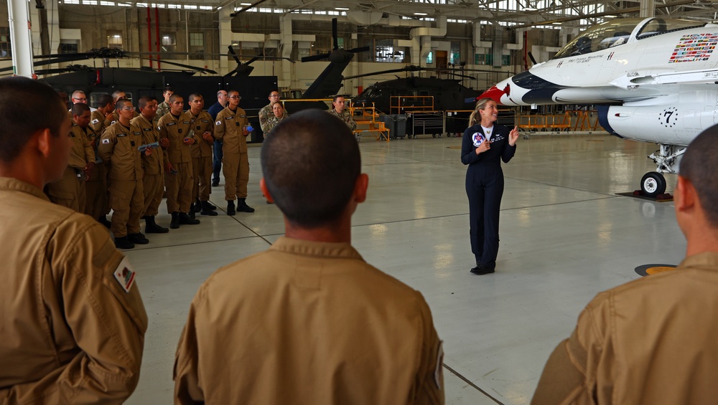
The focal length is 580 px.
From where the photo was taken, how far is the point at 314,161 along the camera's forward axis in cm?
127

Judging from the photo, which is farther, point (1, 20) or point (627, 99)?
point (1, 20)

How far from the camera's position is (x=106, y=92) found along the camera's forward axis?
53.8ft

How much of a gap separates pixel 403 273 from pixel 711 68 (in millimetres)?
5336

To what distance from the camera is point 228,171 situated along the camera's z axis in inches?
311

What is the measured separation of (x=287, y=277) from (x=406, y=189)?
891 centimetres

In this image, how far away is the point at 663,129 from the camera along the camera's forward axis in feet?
26.6

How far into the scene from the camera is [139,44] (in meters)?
25.3

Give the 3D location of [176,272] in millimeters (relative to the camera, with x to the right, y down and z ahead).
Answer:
(-1685, 651, 5348)

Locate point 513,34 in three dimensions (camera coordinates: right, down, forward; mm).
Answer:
(8913, -9720, 33281)

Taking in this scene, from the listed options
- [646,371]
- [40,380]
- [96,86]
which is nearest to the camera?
[646,371]

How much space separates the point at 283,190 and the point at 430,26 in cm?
3100

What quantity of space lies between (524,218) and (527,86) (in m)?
3.82

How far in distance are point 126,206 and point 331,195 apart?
5.43 meters

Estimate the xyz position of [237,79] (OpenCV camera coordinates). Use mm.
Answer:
(-3756, -3811, 17828)

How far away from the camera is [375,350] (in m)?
1.20

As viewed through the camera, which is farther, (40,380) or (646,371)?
(40,380)

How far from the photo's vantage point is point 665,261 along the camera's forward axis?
5.50m

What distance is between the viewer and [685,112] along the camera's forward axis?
7828mm

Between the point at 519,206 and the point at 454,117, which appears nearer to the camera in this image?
the point at 519,206

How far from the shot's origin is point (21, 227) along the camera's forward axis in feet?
4.75

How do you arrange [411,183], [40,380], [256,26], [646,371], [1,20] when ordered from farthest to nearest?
[256,26] → [1,20] → [411,183] → [40,380] → [646,371]

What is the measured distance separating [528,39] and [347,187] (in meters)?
35.7
